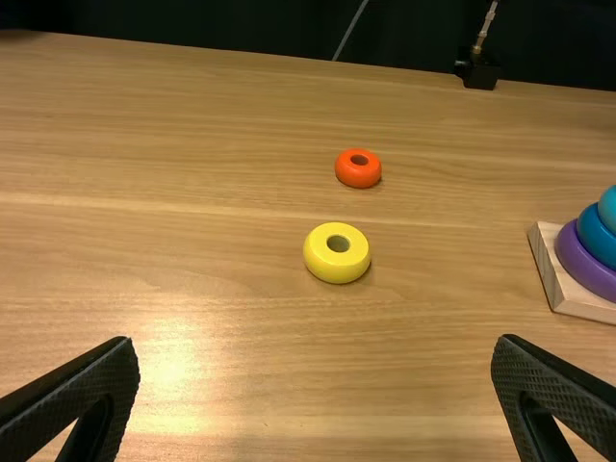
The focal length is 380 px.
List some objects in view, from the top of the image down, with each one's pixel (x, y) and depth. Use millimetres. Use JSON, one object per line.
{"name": "red ring", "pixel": [355, 167], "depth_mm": 336}
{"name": "blue ring", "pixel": [596, 238], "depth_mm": 250}
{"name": "yellow ring", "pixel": [335, 252], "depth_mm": 258}
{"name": "purple ring", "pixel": [571, 253], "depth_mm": 265}

